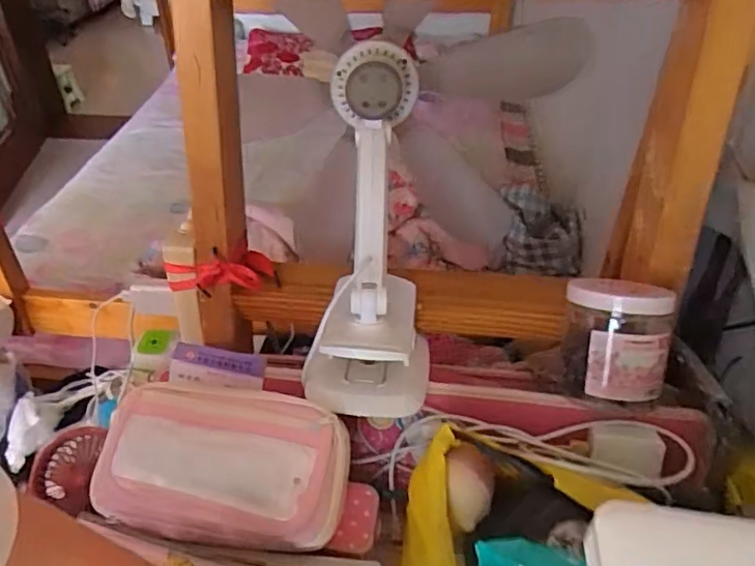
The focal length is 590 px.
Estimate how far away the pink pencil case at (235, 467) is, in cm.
49.7
